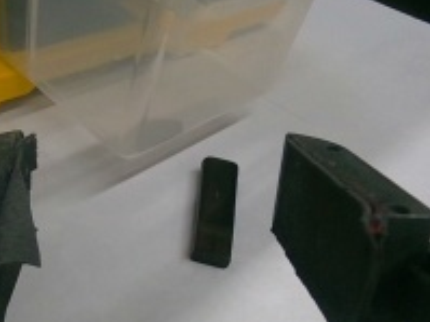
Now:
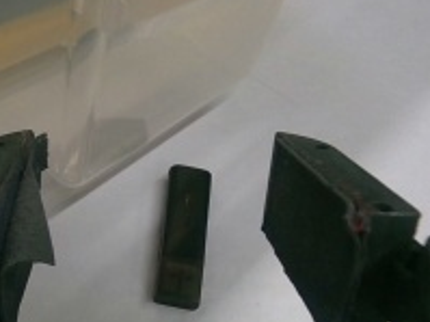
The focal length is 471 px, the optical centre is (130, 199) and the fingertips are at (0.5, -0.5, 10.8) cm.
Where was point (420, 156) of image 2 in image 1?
[419, 170]
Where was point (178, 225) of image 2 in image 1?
[212, 200]
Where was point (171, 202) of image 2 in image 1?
[204, 186]
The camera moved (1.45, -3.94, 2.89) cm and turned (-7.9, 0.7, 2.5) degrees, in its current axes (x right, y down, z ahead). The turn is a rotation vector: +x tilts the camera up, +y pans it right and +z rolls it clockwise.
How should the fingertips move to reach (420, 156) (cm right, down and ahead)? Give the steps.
In image 1: (419, 170)
Lens distortion: small
With the camera's turn undone = (419, 170) rotated by (7.9, -0.7, -2.5) degrees = (414, 92)
Parallax in y = 92 - 156 = -64 px
Pixels from centre = 92 - 199 = -107 px
Depth = (focal length * move down - pixels from centre * move ahead) / parallax = (471 * (-3.94) - (-107) * 2.89) / (-64) = (-1855.74 - (-309.23)) / (-64) = -1546.51 / (-64) = 24.2 cm
Right of the camera ≈ 15.1 cm
Down from the camera ≈ -2.2 cm
From the fingertips = (right, down, depth) - fingertips = (15.1, -2.2, 24.2) - (0.5, -0.5, 10.8) = (14.6, -1.7, 13.4) cm
Would the fingertips close on that exact spot? no
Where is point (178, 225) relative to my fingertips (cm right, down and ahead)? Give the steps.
In image 1: (212, 200)
Lens distortion: small
With the camera's turn undone = (212, 200) rotated by (7.9, -0.7, -2.5) degrees = (205, 131)
Parallax in y = 131 - 225 = -94 px
Pixels from centre = 131 - 199 = -68 px
Depth = (focal length * move down - pixels from centre * move ahead) / parallax = (471 * (-3.94) - (-68) * 2.89) / (-94) = (-1855.74 - (-196.52)) / (-94) = -1659.22 / (-94) = 17.7 cm
Right of the camera = (x - centre x) * depth / focal length = (178 - 130) * 17.7 / 471 = 1.8 cm
Down from the camera = (y - centre y) * depth / focal length = (225 - 199) * 17.7 / 471 = 1.0 cm
From the fingertips = (right, down, depth) - fingertips = (1.8, 1.0, 17.7) - (0.5, -0.5, 10.8) = (1.3, 1.5, 6.9) cm
Would the fingertips close on that exact spot? no
